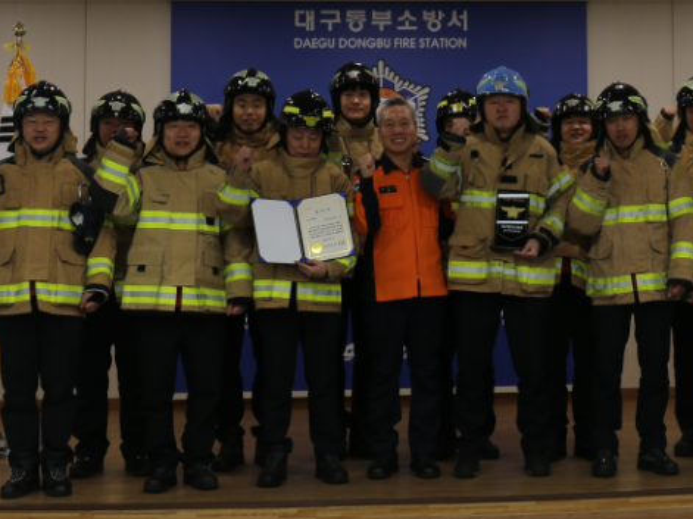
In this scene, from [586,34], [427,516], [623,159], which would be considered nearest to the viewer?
[427,516]

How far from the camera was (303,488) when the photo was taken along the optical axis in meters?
3.71

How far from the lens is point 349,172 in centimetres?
425

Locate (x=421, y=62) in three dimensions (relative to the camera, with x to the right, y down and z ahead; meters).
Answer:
(0.64, -1.67, 6.84)

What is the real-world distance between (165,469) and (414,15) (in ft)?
15.0

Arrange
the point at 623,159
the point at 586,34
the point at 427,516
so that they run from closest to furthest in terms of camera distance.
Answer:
the point at 427,516, the point at 623,159, the point at 586,34

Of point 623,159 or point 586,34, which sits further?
point 586,34

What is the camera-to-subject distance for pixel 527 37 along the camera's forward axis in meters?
6.84

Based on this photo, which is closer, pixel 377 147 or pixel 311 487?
pixel 311 487

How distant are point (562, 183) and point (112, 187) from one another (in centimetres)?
212

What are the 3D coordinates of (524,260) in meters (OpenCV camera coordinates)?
(0.85, 0.01, 3.84)

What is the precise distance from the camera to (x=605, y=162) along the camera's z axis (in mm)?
3835

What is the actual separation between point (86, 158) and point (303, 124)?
131 cm

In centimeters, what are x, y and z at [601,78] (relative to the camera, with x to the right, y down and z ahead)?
(221, -157, 691)

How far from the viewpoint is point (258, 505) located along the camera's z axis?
341cm

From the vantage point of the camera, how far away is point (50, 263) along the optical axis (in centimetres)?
366

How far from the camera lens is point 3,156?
5.50m

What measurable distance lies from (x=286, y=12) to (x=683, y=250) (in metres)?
4.24

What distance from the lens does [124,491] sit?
12.2 ft

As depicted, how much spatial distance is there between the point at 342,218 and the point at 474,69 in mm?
3483

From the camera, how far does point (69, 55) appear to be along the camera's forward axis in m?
6.85

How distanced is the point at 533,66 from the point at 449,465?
392cm
